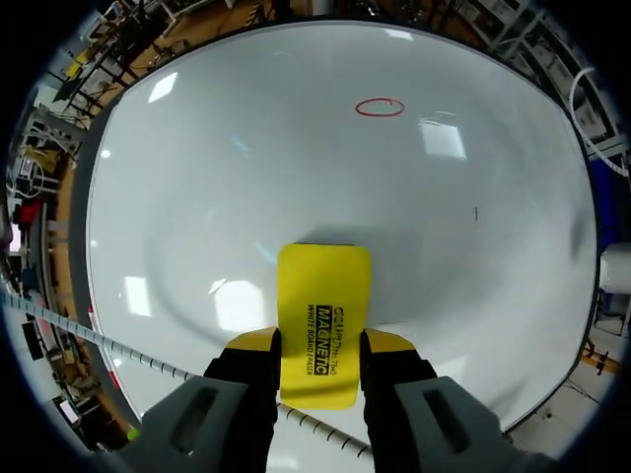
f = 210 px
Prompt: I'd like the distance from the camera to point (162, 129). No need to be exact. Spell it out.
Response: Fourteen centimetres

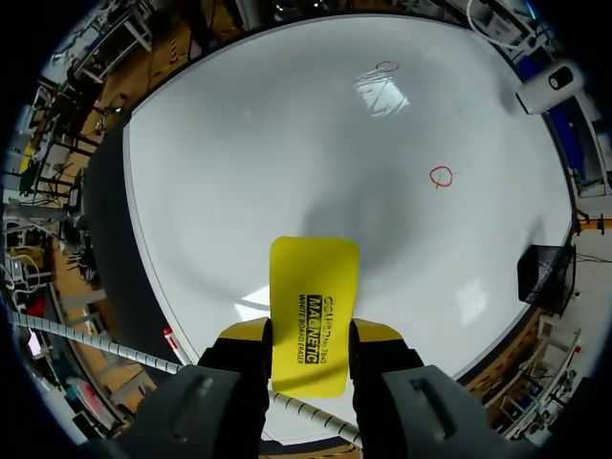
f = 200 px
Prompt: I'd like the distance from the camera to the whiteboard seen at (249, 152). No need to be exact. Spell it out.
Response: Eighteen centimetres

